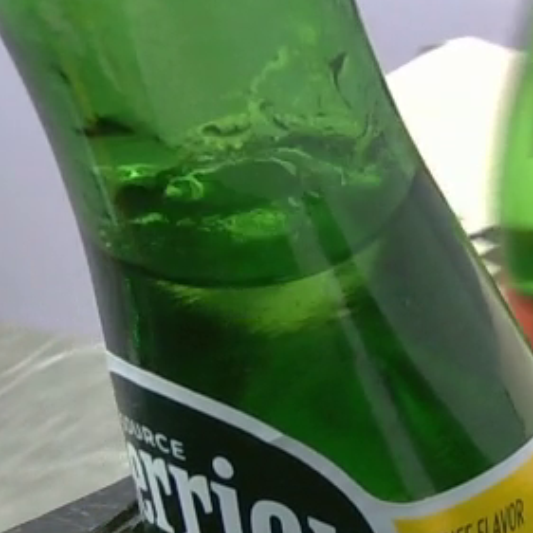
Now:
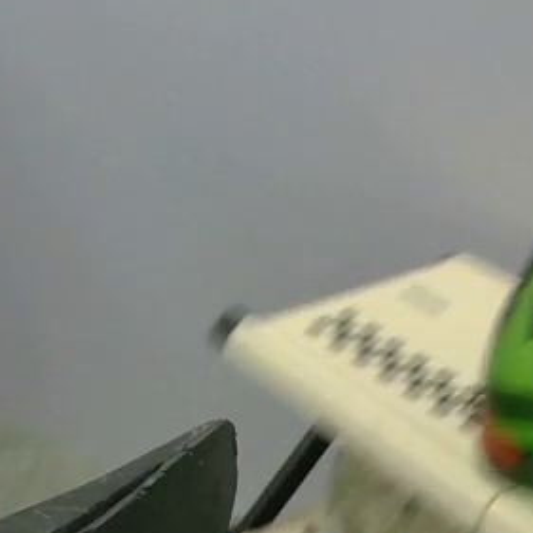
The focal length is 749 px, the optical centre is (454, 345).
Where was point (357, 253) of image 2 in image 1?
hidden
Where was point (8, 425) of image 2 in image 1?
[27, 323]
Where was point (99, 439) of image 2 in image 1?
hidden
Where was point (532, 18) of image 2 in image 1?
out of view
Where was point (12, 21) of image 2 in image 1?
out of view
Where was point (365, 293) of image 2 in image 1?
hidden
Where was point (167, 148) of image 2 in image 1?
out of view
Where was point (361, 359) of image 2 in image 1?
hidden
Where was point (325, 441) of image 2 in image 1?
hidden
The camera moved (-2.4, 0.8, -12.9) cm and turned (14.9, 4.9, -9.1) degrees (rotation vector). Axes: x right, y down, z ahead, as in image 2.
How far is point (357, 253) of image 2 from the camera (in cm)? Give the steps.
In image 1: hidden, so can't triangulate
Depth ≈ 76.6 cm
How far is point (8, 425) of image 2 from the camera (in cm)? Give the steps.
In image 1: (27, 323)
Lens distortion: small
Corrected for the turn = (27, 323) rotated by (-14.9, -4.9, 9.1) degrees = (-76, 446)
Parallax in x = -76 - 8 = -84 px
Pixels from centre = -76 - 454 = -530 px
Depth = (focal length * move right - pixels from centre * move ahead) / parallax = (749 * (-2.4) - (-530) * (-12.9)) / (-84) = (-1797.6 - 6837) / (-84) = -8634.6 / (-84) = 102.8 cm
